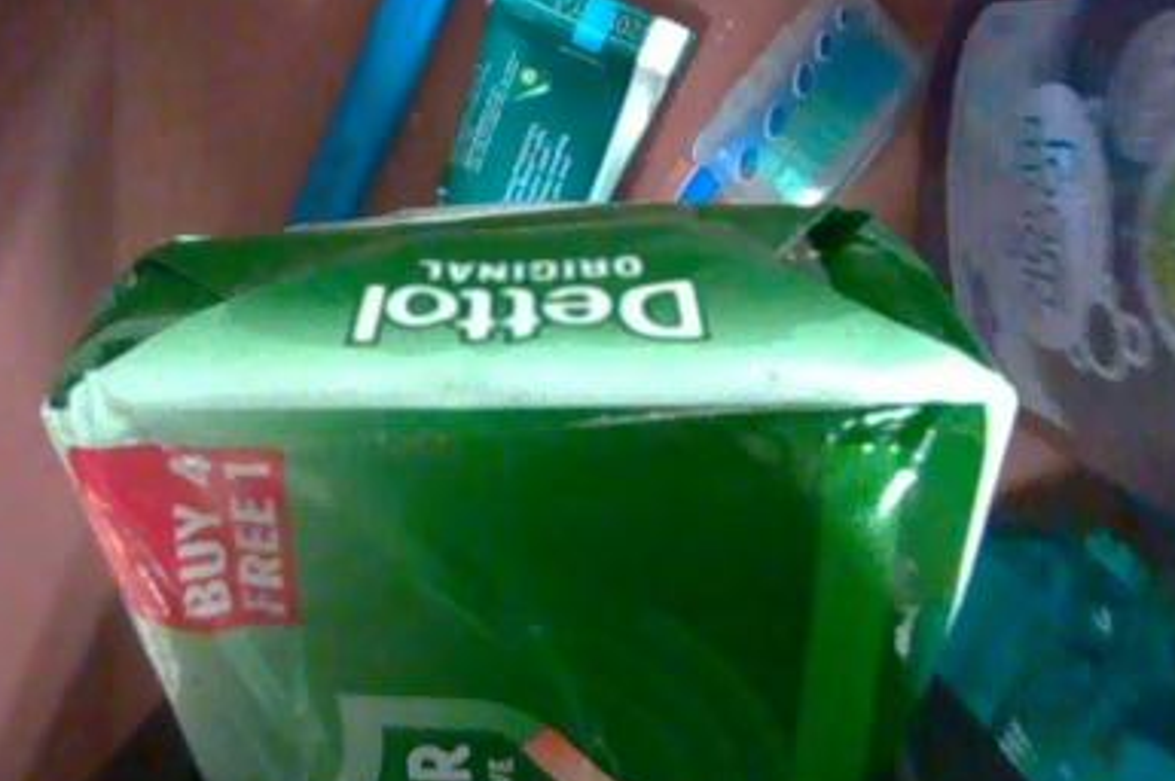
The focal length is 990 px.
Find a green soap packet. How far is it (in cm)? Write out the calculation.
Position in the image: (535, 468)
Opposite edges: (93, 524), (981, 524)
Apparent size = 981 - 93 = 888 px
Real size ~ 5.1 cm
Distance = focal length * real size / apparent size = 990 * 5.1 / 888 = 5.7 cm
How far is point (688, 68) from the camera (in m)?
0.171
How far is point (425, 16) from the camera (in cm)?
17.0
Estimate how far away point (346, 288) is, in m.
0.067
